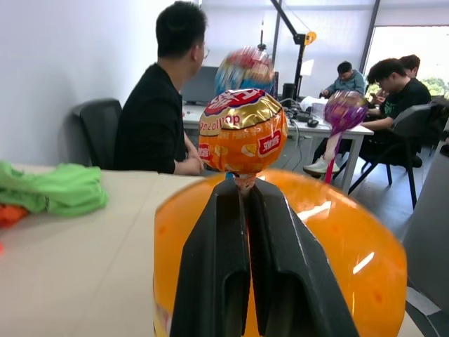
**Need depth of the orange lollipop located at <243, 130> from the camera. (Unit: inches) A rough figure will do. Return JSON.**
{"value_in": 3}

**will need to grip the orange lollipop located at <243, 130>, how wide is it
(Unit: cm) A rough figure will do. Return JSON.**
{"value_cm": 3}

